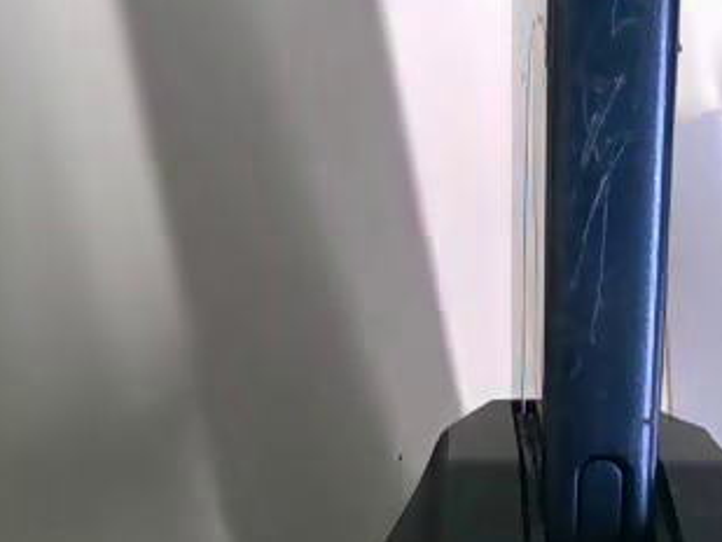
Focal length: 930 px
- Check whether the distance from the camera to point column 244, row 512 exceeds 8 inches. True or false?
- False
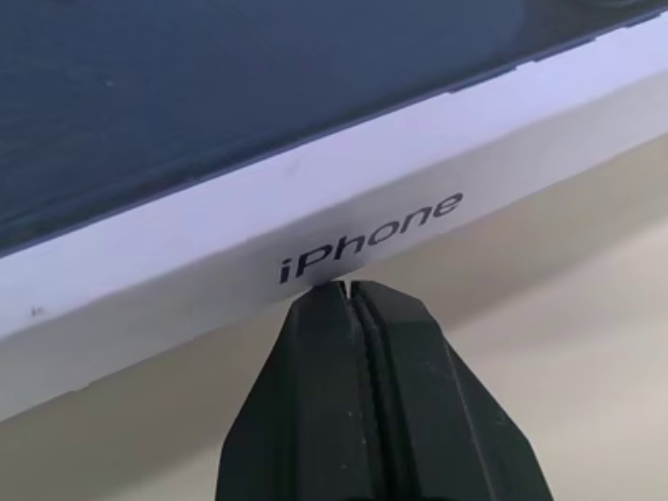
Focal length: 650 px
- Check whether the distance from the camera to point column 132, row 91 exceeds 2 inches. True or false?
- True
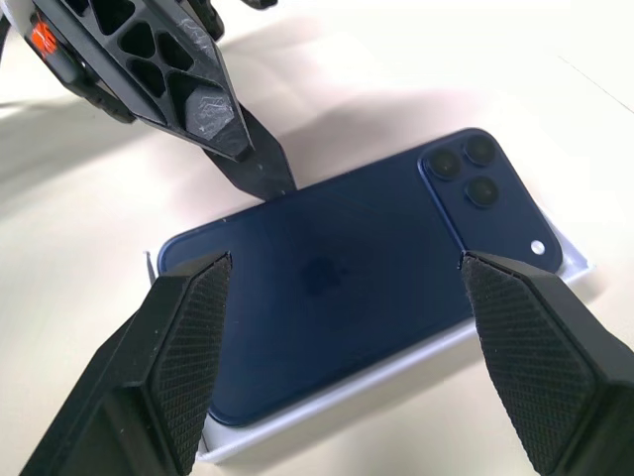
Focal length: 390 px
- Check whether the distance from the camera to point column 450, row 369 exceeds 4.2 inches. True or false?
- True
